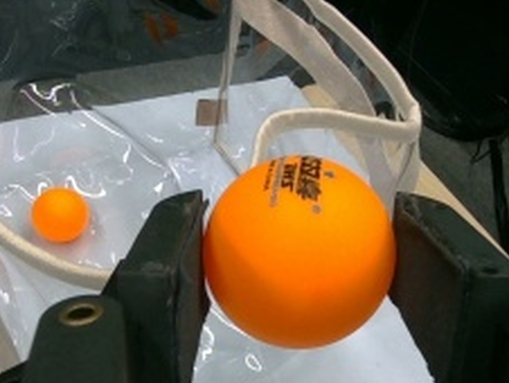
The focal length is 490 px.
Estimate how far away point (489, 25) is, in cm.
136.4
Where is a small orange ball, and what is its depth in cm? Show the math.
Position in the image: (61, 208)
Endpoints: (32, 215), (88, 215)
Size in pixels = 88 - 32 = 56 px
Physical size ~ 3.8 cm
Distance = focal length * physical size / size in pixels = 490 * 3.8 / 56 = 33.2 cm
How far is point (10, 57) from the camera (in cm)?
34.5
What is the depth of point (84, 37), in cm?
36.4
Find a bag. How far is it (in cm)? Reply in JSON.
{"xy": [111, 64], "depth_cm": 39.4}
